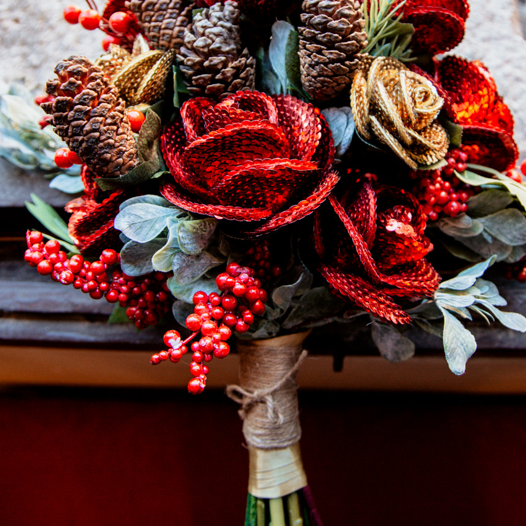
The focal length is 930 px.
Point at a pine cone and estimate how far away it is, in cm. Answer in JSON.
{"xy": [329, 37], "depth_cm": 46.5}
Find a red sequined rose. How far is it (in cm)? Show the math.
Location: (249, 159)
Opposite edges: (163, 154), (331, 163)
Size in the image = sqrt((331 - 163)^2 + (163 - 154)^2) = 168 px
Physical size: about 8.4 cm
Distance from the camera = focal length * physical size / size in the image = 930 * 8.4 / 168 = 46.5 cm
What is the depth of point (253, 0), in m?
0.493
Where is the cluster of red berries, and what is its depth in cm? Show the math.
Location: (102, 280)
Opposite edges: (28, 247), (168, 309)
Size in the image = sqrt((168 - 28)^2 + (309 - 247)^2) = 153 px
Physical size: about 8.3 cm
Distance from the camera = focal length * physical size / size in the image = 930 * 8.3 / 153 = 50.5 cm
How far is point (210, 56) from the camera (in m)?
0.490
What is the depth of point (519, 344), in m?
0.600
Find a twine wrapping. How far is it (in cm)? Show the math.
Location: (271, 413)
Opposite edges: (269, 339), (273, 497)
Size in the image = sqrt((273 - 269)^2 + (497 - 339)^2) = 158 px
Physical size: about 9.1 cm
Distance from the camera = focal length * physical size / size in the image = 930 * 9.1 / 158 = 53.6 cm
